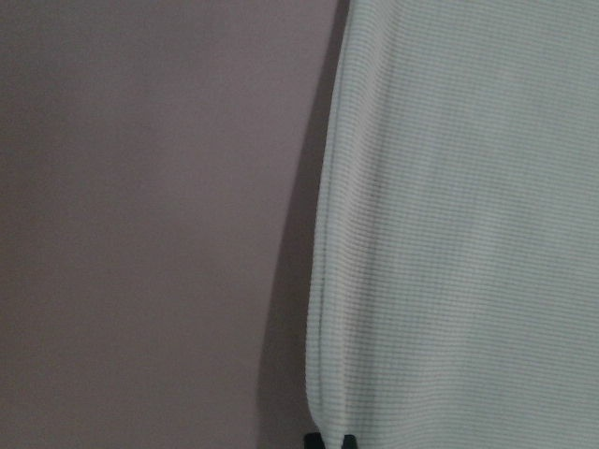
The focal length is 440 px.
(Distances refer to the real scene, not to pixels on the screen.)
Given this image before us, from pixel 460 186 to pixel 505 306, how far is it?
2.36 inches

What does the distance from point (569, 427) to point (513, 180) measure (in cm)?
12.0

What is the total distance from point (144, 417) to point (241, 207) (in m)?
0.100

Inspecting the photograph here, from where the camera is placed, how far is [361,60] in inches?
7.52

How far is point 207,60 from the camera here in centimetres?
19.3

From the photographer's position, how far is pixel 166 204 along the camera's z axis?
0.191 metres

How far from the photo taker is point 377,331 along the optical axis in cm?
18.6

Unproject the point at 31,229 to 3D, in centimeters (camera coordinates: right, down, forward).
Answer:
(-11.4, 0.1, 18.4)

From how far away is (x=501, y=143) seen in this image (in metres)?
0.204

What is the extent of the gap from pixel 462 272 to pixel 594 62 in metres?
0.122

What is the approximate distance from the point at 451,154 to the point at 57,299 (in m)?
0.185

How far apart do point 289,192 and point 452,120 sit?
3.27 inches

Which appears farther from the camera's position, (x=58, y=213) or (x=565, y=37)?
(x=565, y=37)

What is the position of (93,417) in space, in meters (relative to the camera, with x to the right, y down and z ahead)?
(-0.088, 0.081, 0.185)

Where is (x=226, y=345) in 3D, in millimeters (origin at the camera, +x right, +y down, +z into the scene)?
(-33, 52, 192)

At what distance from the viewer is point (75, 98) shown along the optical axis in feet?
0.614

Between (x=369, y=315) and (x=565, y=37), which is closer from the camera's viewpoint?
(x=369, y=315)

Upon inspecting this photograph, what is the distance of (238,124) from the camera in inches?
7.65

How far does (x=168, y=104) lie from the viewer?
0.627ft

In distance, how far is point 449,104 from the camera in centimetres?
20.2
